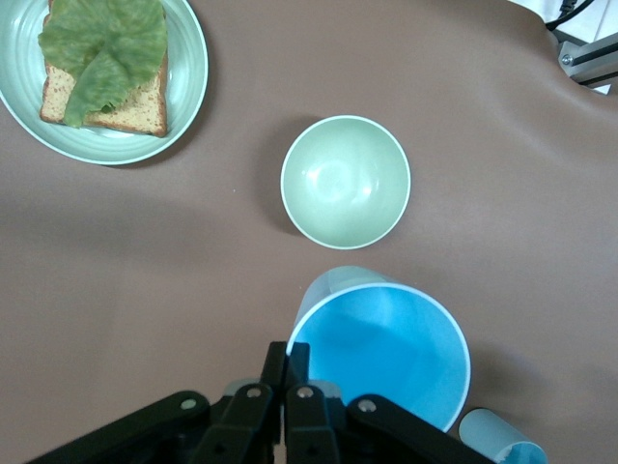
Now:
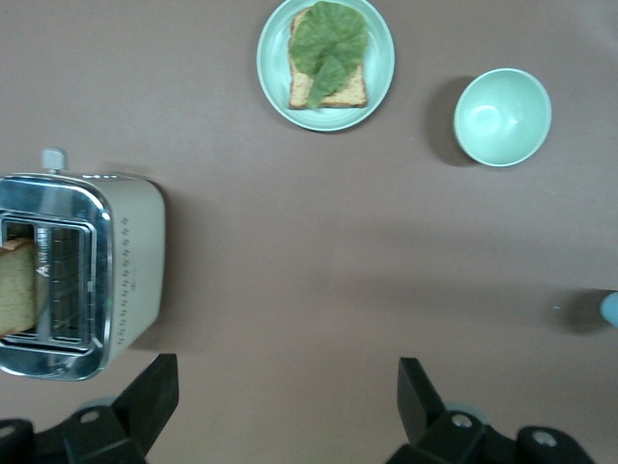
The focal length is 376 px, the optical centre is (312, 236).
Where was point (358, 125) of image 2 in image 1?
[154, 160]
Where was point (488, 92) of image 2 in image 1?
[339, 143]
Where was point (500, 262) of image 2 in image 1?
hidden
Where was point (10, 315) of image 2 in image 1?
out of view
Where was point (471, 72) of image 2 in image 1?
[320, 114]
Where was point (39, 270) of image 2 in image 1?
out of view
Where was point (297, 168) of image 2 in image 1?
[59, 211]
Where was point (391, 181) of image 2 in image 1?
[200, 245]
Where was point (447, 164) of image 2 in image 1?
[281, 231]
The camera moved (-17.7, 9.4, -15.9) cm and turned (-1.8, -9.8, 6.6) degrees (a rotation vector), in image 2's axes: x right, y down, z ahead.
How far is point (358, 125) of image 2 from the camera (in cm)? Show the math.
In image 1: (154, 160)
Lens distortion: small
Corrected for the turn = (154, 160) rotated by (1.8, 9.8, -6.6) degrees = (217, 166)
Parallax in x = 217 - 358 = -141 px
Pixels from centre = 217 - 312 = -95 px
Depth = (focal length × move right - pixels from centre × move ahead) / parallax = (376 × (-17.7) - (-95) × (-15.9)) / (-141) = (-6655.2 - 1510.5) / (-141) = -8165.7 / (-141) = 57.9 cm
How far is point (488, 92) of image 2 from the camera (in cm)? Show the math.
In image 1: (339, 143)
Lens distortion: small
Corrected for the turn = (339, 143) rotated by (1.8, 9.8, -6.6) degrees = (393, 121)
Parallax in x = 393 - 488 = -95 px
Pixels from centre = 393 - 312 = 81 px
Depth = (focal length × move right - pixels from centre × move ahead) / parallax = (376 × (-17.7) - 81 × (-15.9)) / (-95) = (-6655.2 - (-1287.9)) / (-95) = -5367.3 / (-95) = 56.5 cm
